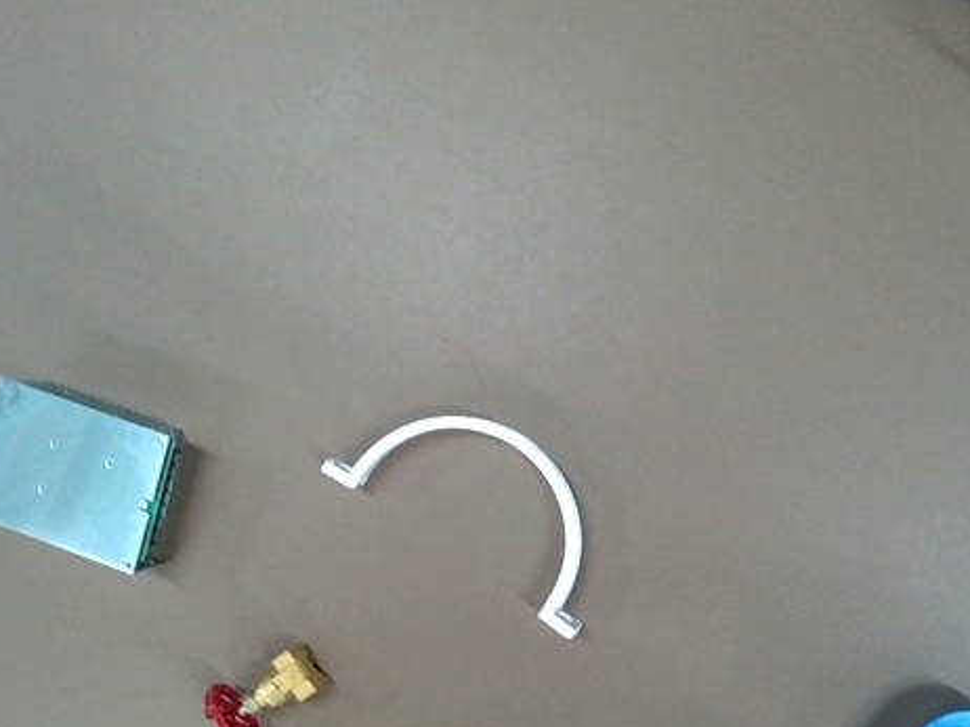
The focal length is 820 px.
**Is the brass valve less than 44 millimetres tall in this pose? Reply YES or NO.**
YES

